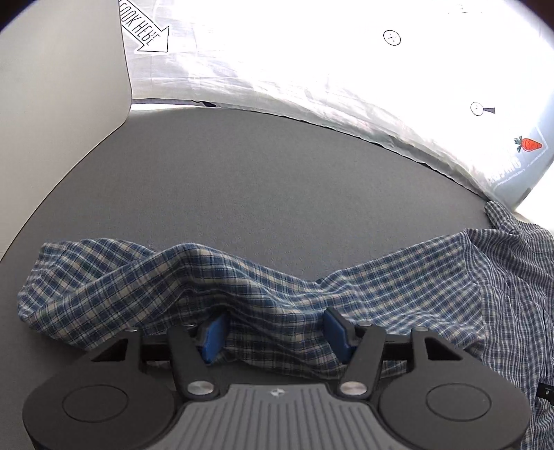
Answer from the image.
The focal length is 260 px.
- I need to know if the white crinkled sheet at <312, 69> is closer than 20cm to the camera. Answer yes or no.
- No.
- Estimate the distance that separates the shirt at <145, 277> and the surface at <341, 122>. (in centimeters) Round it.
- About 40cm.
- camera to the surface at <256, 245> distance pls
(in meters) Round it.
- About 0.23m.
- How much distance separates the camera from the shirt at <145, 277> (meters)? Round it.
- About 0.13m.
